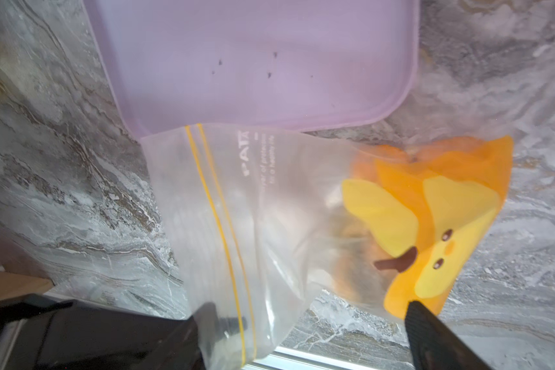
If the end effector travels 7 centimeters straight along where it's pointed, does it stop short of the lilac tray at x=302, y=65?
1) Yes
2) No
1) Yes
Would you say the end effector should go up or down, in its camera view, to point directly at the lilac tray?
1) up
2) down
1) up
